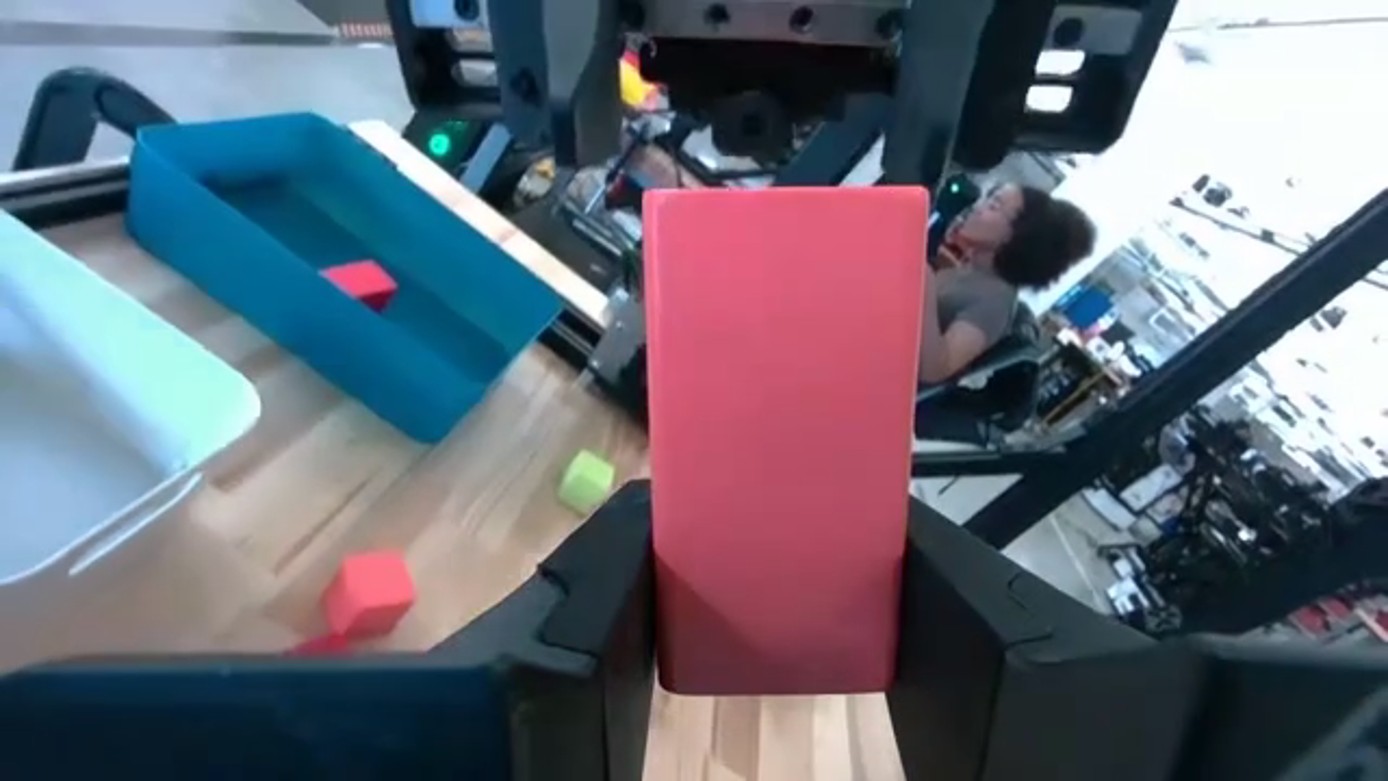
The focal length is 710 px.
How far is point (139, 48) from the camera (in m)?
2.107
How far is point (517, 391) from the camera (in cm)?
58.5
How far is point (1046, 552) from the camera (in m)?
4.682
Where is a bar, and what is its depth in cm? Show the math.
Pixel: (784, 424)
Endpoints: (786, 189), (786, 695)
Span in the image = 695 − 189 = 506 px
Real span ≈ 6.0 cm
Distance from the camera = focal length × real span ÷ span in the image = 710 × 6.0 ÷ 506 = 8.4 cm
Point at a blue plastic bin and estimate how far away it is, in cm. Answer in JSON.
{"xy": [259, 185], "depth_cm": 54.4}
